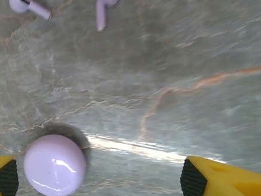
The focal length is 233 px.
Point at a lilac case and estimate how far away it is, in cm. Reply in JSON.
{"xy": [54, 165], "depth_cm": 17.4}
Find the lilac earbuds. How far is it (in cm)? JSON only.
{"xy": [107, 3], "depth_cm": 16.0}
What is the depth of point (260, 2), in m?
0.147
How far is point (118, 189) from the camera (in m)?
0.187
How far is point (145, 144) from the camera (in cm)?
17.7
